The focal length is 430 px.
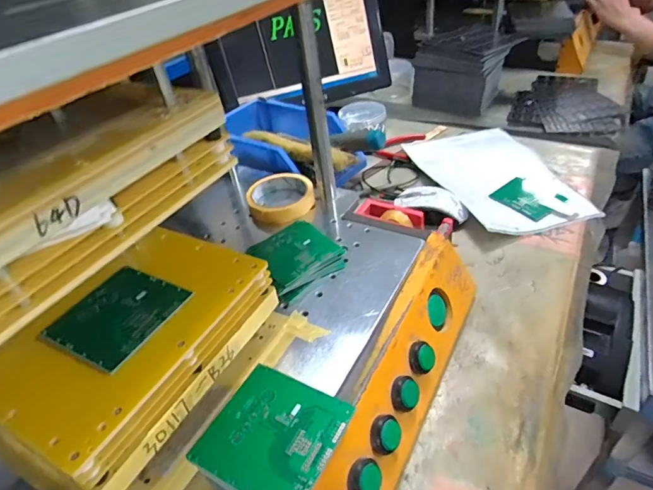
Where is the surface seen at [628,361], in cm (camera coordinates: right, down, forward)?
(42.6, 16.4, 58.1)

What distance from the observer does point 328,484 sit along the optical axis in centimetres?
33.4

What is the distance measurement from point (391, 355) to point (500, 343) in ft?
0.522

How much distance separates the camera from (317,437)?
295 mm

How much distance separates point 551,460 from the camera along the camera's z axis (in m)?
0.387

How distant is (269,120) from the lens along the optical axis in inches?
32.46

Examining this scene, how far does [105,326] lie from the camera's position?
1.118 ft

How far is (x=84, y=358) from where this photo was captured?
321mm

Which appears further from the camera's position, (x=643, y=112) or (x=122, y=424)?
(x=643, y=112)

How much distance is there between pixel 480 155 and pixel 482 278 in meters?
0.305

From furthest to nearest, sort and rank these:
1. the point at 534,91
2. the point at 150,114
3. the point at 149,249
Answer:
the point at 534,91 > the point at 149,249 > the point at 150,114

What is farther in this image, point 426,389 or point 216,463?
point 426,389

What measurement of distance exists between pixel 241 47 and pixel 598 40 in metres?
0.968

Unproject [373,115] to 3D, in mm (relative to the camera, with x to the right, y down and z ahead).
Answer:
(100, -268, 885)

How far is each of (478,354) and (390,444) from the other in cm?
16.9

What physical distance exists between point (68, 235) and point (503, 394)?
0.409m

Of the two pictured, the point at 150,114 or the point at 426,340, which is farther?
the point at 426,340

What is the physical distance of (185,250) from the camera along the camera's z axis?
1.323 feet

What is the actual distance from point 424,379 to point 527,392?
4.34 inches

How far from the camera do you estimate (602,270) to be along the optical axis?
28.77 inches

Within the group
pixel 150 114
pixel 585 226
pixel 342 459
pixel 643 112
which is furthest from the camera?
pixel 643 112

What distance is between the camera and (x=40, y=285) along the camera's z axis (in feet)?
0.762

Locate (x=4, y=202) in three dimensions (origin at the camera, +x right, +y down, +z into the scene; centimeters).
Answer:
(-14.8, -2.0, 20.9)
